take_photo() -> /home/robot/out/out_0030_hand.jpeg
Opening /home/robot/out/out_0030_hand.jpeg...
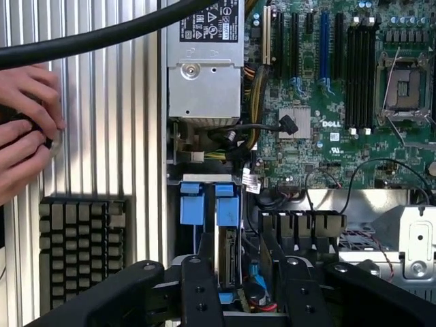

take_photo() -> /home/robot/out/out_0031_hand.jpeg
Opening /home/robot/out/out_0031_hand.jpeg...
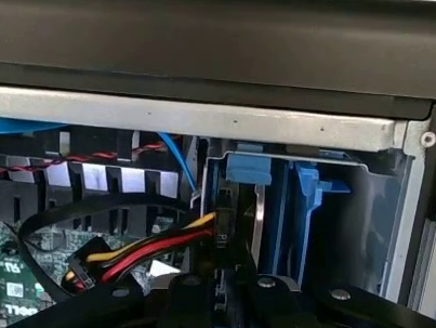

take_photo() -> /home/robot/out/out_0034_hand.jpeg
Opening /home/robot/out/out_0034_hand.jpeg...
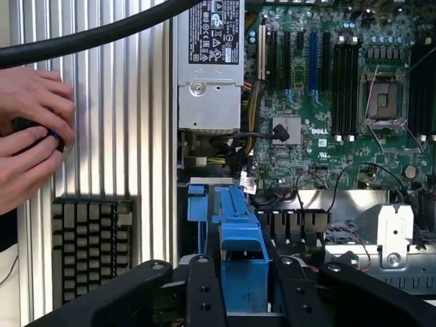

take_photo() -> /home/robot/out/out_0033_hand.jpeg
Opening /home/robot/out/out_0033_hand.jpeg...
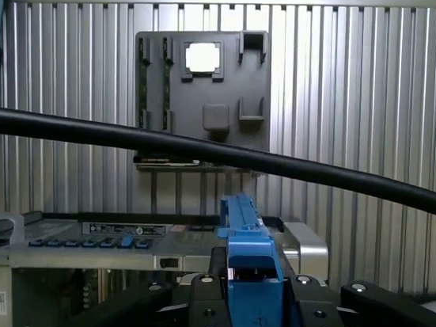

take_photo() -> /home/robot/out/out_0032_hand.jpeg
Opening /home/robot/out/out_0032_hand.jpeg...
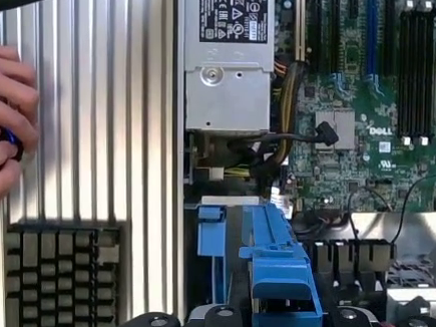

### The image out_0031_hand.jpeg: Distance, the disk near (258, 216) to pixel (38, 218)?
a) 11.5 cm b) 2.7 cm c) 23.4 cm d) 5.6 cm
a

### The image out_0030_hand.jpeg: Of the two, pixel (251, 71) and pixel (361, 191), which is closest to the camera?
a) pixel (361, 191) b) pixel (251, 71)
b

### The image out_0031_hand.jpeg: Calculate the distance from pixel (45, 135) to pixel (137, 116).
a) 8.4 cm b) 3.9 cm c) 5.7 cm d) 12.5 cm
a

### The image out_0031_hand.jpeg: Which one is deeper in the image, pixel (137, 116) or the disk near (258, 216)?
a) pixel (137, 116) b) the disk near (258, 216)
b

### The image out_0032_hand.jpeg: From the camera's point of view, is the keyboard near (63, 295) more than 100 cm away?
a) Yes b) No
b

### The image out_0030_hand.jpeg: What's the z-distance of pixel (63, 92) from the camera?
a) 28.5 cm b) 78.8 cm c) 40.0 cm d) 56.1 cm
c

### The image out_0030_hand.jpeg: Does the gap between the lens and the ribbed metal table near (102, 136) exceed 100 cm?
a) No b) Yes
a

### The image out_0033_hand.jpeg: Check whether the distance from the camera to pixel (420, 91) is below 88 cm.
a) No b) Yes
b

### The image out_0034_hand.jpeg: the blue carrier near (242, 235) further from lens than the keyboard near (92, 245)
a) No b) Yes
a

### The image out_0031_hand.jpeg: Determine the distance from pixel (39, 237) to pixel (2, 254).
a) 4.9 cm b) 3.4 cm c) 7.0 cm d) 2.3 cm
b

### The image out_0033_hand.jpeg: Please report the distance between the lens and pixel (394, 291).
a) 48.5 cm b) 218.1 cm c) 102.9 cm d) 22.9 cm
a

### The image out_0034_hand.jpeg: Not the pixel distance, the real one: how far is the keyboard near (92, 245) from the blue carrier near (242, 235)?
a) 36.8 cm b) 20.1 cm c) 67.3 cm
a

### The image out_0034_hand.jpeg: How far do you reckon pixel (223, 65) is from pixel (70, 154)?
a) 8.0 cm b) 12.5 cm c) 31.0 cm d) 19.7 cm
c

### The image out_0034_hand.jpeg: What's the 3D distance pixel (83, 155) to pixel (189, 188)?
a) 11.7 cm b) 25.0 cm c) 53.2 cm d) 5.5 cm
b

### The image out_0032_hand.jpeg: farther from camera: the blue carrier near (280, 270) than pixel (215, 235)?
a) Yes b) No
b

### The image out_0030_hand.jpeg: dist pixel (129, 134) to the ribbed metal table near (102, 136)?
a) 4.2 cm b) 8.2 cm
a

